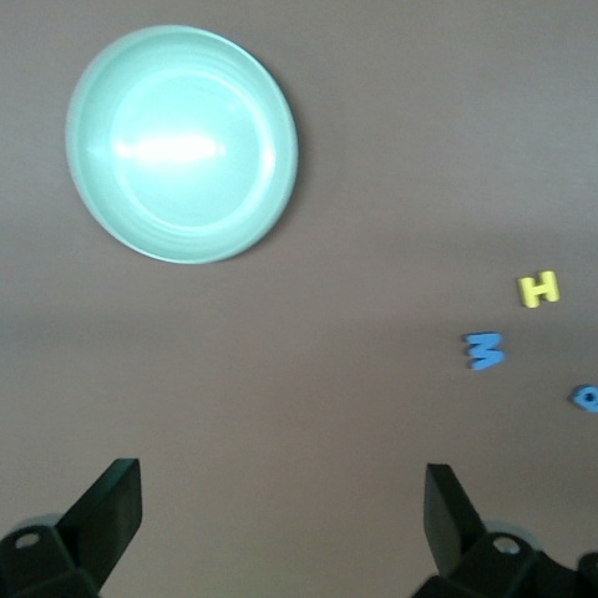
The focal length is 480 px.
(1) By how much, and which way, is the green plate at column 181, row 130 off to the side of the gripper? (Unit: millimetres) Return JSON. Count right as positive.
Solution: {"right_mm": -111}
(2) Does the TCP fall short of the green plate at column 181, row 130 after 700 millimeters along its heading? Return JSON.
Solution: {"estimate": false}
